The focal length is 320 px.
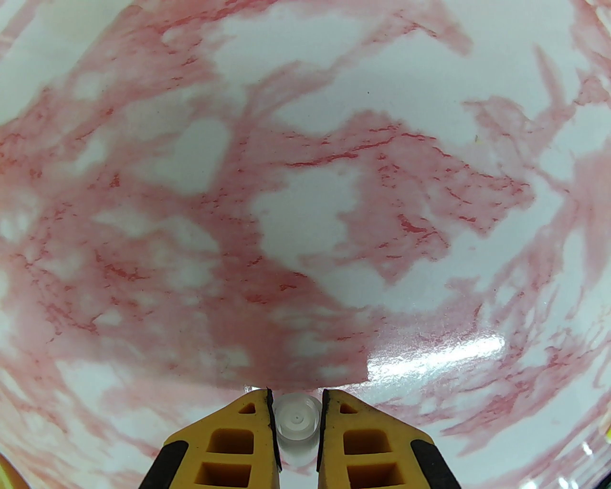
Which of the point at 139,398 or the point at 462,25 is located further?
the point at 139,398

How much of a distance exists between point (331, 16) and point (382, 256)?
7.1 centimetres

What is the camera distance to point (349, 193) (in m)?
0.09

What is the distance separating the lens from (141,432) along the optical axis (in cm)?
10.9

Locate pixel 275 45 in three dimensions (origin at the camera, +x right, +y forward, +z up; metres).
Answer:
(-0.006, 0.077, 0.056)

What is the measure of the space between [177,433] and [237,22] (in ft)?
0.36

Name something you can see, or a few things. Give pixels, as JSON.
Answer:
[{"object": "clear pen cap", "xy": [296, 419]}]

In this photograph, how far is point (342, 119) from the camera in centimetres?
8.1

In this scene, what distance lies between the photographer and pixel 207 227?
8.9 centimetres

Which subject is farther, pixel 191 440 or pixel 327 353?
pixel 327 353

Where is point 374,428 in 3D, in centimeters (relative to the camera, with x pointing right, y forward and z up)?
(1.9, 6.8, -4.4)

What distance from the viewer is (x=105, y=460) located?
117mm

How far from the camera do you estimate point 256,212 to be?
8.7cm

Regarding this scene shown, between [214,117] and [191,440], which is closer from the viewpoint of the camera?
[191,440]

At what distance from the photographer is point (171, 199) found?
3.42 inches

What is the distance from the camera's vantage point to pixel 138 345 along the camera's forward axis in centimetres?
9.8

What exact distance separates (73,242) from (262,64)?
0.08 meters

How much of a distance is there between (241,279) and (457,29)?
0.10 metres
